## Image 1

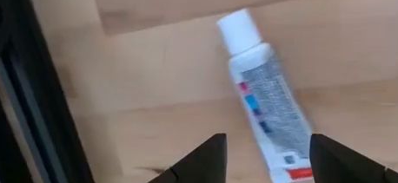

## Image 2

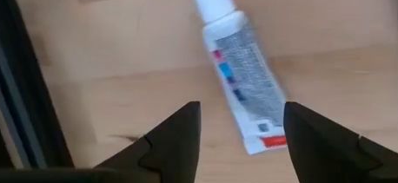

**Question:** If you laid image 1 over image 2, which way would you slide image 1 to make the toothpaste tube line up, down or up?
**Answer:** up

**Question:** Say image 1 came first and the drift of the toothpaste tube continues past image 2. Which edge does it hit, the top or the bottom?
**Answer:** the top

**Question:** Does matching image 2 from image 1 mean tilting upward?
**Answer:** no

